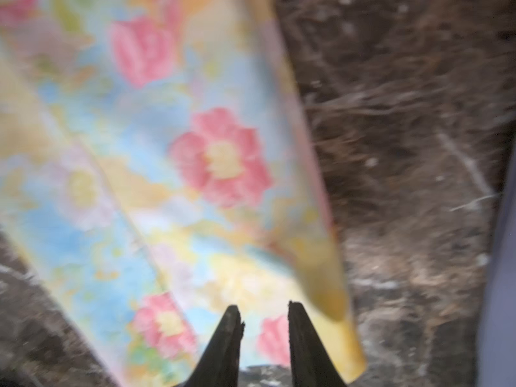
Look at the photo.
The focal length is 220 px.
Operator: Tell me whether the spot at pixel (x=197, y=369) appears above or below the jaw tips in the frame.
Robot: Below
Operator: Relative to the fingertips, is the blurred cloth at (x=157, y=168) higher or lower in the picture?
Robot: Higher
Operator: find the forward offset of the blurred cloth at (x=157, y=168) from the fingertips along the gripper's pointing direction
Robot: ~0.043 m
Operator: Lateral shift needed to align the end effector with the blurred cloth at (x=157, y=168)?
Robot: Left: 0.056 m
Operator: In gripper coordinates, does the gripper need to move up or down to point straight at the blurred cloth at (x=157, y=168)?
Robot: Up
